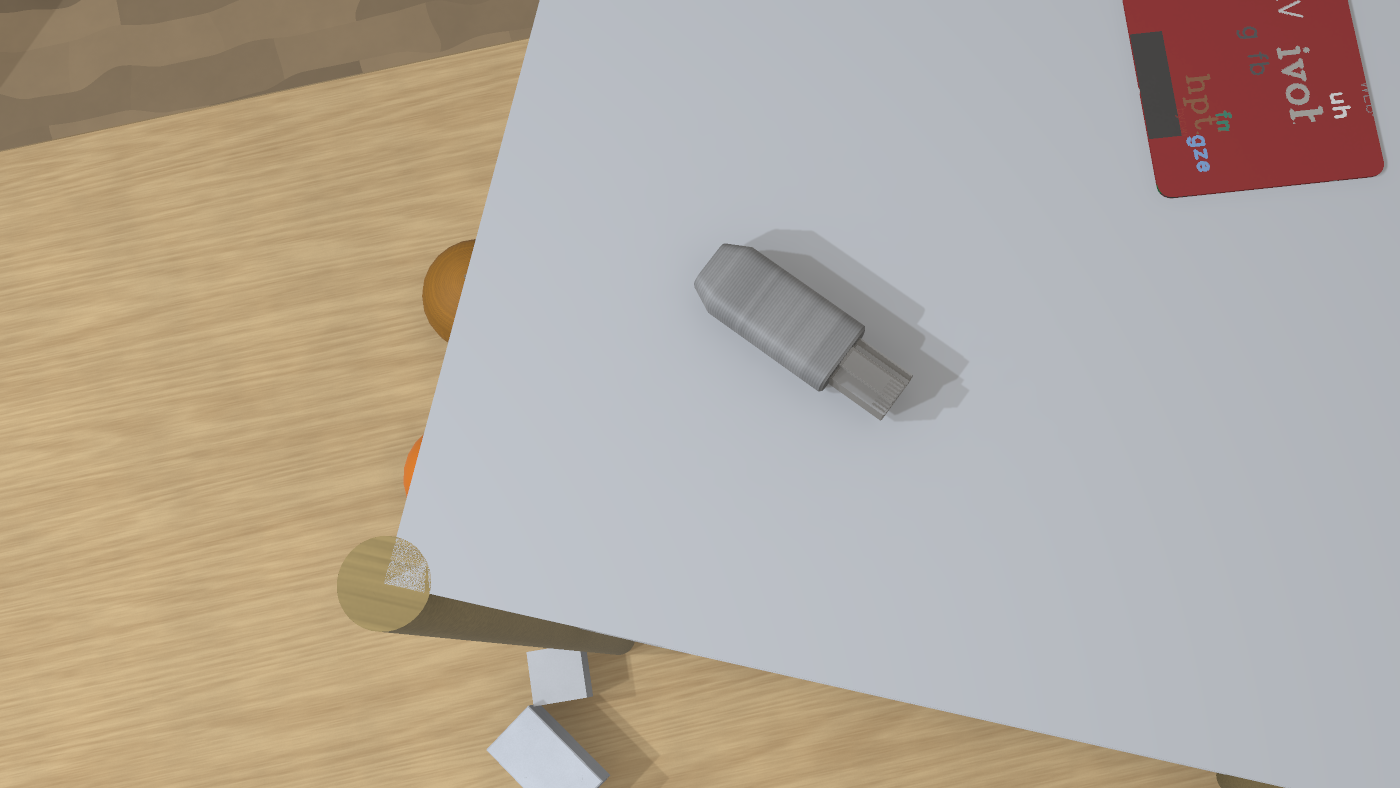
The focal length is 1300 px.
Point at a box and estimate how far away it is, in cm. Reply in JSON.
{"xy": [545, 754], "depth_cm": 78.8}
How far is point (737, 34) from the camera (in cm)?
32.2
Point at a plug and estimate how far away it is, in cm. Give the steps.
Position in the image: (798, 328)
Edge pixels: (707, 263), (897, 398)
Size in pixels = sqrt((897 - 707)**2 + (398 - 263)**2) = 233 px
True size ~ 5.3 cm
Depth = focal length * true size / size in pixels = 1300 * 5.3 / 233 = 29.6 cm
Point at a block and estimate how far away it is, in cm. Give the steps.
Position in the image: (558, 676)
Edge pixels: (530, 678), (588, 670)
Size in pixels = sqrt((588 - 530)**2 + (678 - 670)**2) = 59 px
True size ~ 3.6 cm
Depth = focal length * true size / size in pixels = 1300 * 3.6 / 59 = 79.3 cm
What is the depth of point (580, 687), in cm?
80.8
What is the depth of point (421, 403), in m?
0.88
